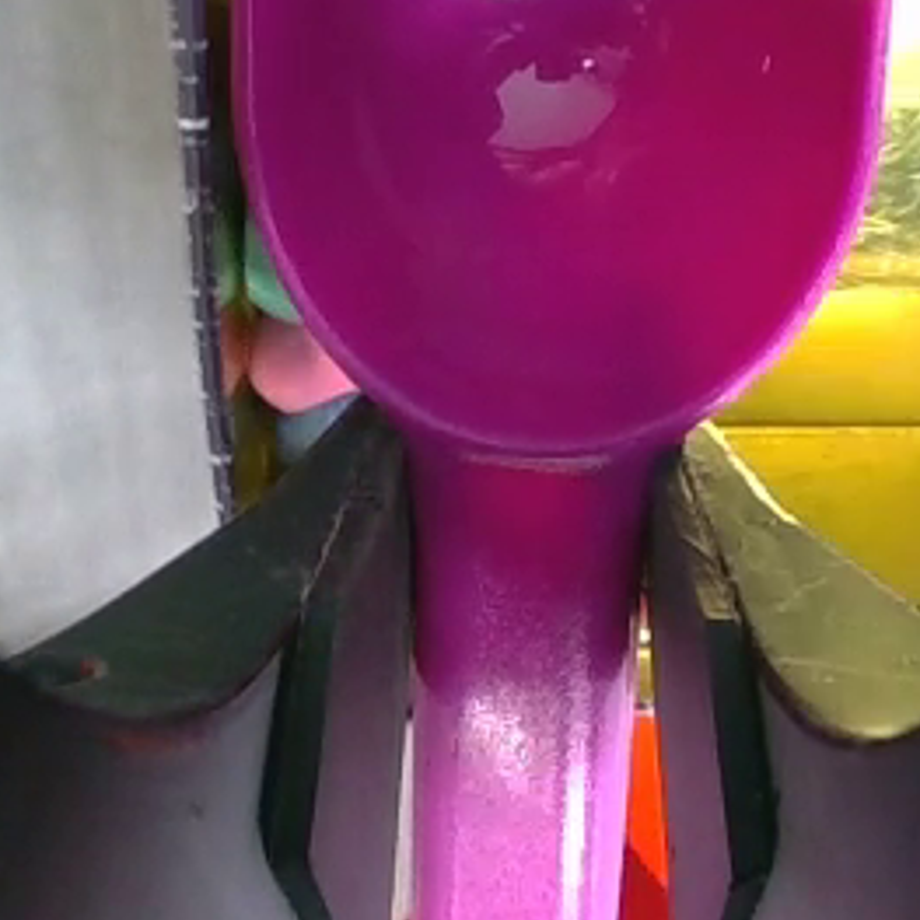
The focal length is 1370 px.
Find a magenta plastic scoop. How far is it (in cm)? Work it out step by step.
Location: (561, 124)
Opposite edges: (256, 208), (825, 280)
Apparent size = √((825 − 256)² + (280 − 208)²) = 574 px
Actual size ≈ 5.0 cm
Depth = focal length × actual size ÷ apparent size = 1370 × 5.0 ÷ 574 = 11.9 cm
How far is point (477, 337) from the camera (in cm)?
12.1
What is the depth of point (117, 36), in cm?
18.2
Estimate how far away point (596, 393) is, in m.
0.119
